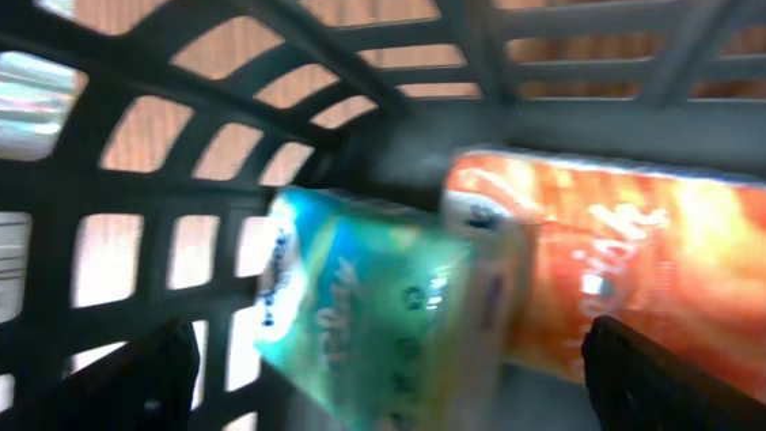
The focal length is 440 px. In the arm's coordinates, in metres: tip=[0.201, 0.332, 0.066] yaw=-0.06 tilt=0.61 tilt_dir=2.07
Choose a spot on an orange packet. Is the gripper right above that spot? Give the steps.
Orange packet: at (668, 249)
Going straight down, the gripper lands at: (382, 343)
Gap right in the image ≈ 0.058 m
Gap up in the image ≈ 0.022 m
Image right, in the arm's axes = (cos(yaw), sin(yaw)) = (cos(-0.06), sin(-0.06)) = (0.998, -0.060)
Image up, in the arm's axes = (-sin(yaw), cos(yaw)) = (0.060, 0.998)
Move = gap right × image right + gap up × image up = 0.058 × (0.998, -0.060) + 0.022 × (0.060, 0.998) = (0.059, 0.018) m
Goal = tip + move = (0.201, 0.332) + (0.059, 0.018) = (0.260, 0.350) m
Length of the move = √(0.059² + 0.018²) = 0.062 m
Lined up (within 0.02 m)? 0.062 ≥ 0.02, so no
